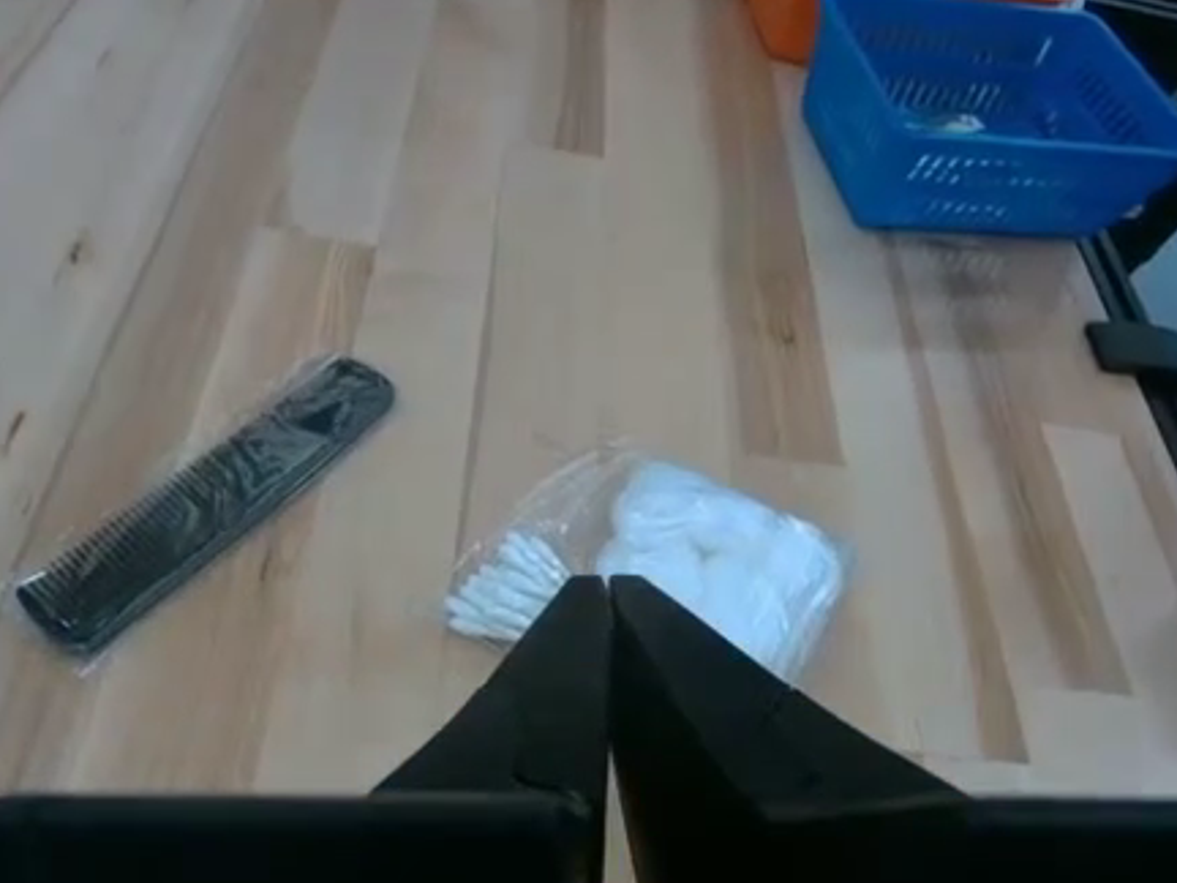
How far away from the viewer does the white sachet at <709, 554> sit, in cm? 25.9 centimetres.
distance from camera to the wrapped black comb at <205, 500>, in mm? 263 millimetres.
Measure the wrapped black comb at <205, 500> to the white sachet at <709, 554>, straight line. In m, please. 0.150 metres.
